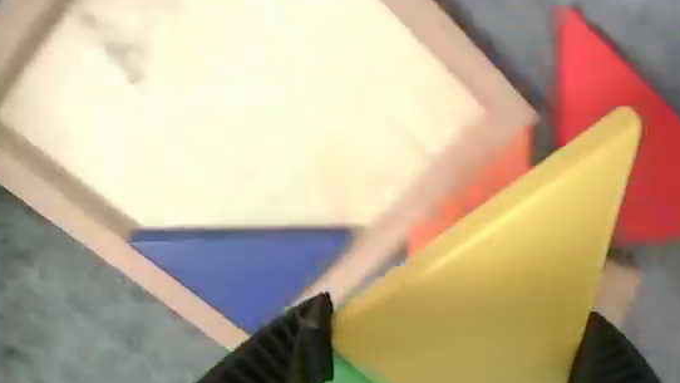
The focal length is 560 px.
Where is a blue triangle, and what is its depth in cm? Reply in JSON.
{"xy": [240, 270], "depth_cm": 17.4}
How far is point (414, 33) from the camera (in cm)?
15.3
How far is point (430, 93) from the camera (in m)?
0.163
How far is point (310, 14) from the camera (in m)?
0.157
